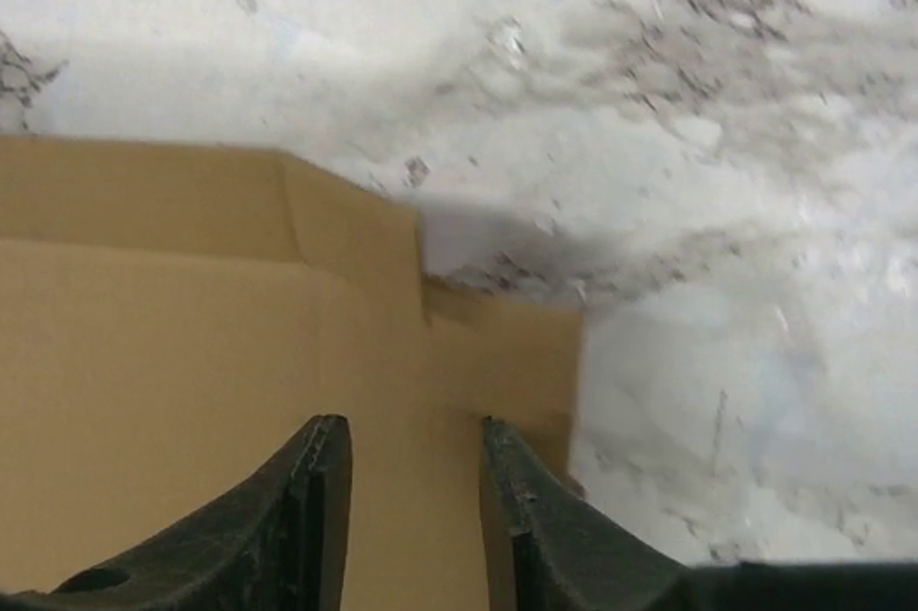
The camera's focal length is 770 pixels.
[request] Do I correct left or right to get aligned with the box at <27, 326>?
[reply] In the photo, the box at <27, 326> is found to the left of the gripper.
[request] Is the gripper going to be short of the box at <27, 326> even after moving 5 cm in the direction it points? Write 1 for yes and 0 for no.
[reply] 1
